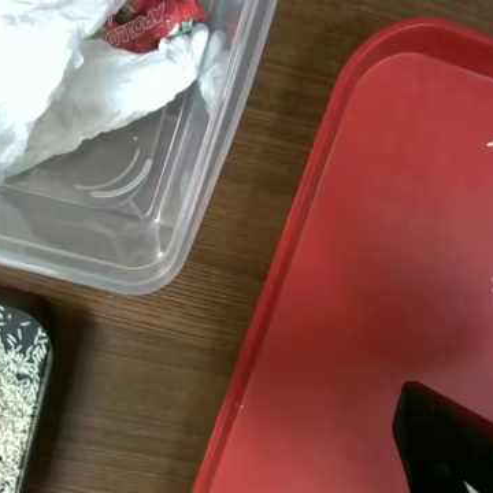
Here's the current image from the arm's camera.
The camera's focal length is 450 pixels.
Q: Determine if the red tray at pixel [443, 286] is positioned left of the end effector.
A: nope
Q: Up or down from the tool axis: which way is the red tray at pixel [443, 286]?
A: down
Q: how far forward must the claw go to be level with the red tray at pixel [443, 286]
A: 163 millimeters
